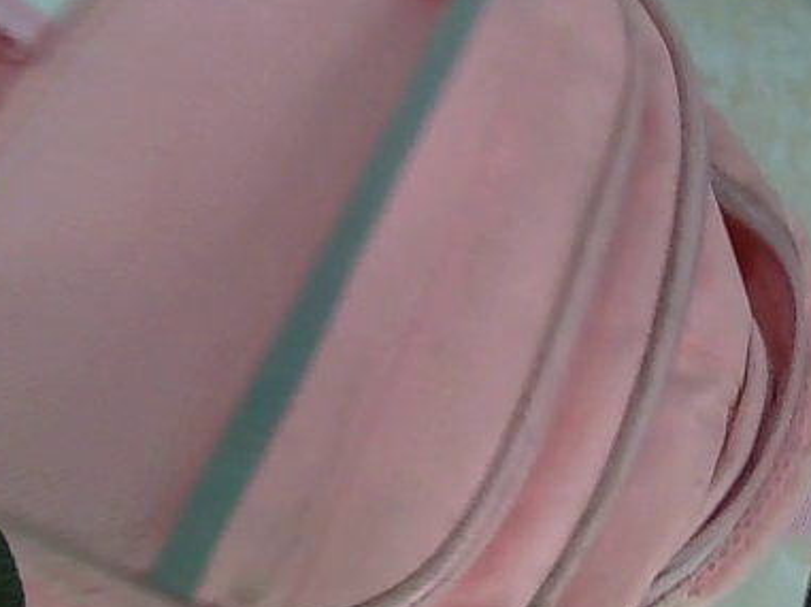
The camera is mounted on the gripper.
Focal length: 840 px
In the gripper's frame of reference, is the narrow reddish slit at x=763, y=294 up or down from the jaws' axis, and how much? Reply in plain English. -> For the arm to point straight at the narrow reddish slit at x=763, y=294, its up/down shift in the gripper's frame is 0.047 m down.
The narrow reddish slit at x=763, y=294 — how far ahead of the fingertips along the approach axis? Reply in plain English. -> Along where the gripper points, the separation between its tips and the narrow reddish slit at x=763, y=294 is 0.157 m.
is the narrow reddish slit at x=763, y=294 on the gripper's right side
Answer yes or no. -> yes
